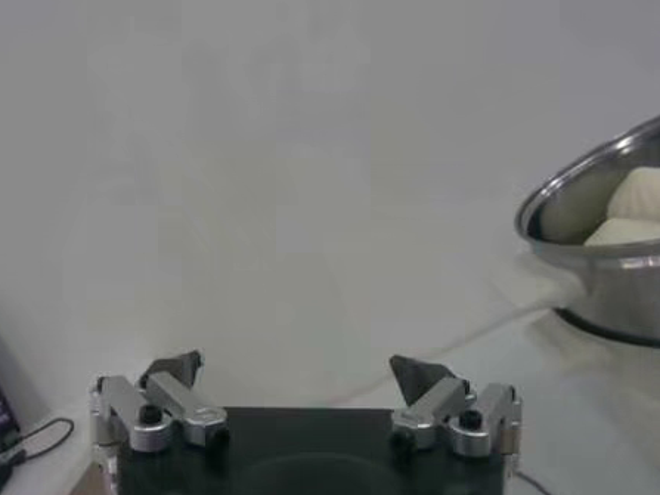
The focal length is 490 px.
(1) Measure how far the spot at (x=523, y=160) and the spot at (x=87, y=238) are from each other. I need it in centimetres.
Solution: The spot at (x=87, y=238) lies at a distance from the spot at (x=523, y=160) of about 66.0 cm.
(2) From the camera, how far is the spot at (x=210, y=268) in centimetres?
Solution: The camera sees the spot at (x=210, y=268) at a depth of 74.1 cm.
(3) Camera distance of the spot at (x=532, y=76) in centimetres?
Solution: The spot at (x=532, y=76) lies at roughly 67.5 cm from the camera.
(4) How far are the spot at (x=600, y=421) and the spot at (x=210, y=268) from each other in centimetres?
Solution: In the real scene, the spot at (x=600, y=421) and the spot at (x=210, y=268) are separated by 52.6 cm, point to point.
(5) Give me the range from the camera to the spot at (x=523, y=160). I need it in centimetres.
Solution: From where the picture was taken, the spot at (x=523, y=160) is about 70.2 cm away.
